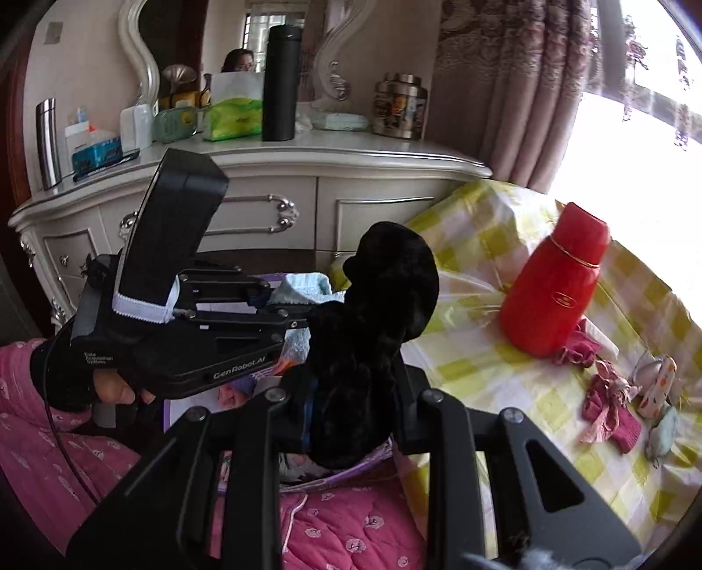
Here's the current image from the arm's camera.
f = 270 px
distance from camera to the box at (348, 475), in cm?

21.4cm

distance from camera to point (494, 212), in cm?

46.2cm

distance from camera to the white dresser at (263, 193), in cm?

44.6cm

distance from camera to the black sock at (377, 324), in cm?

10.7cm

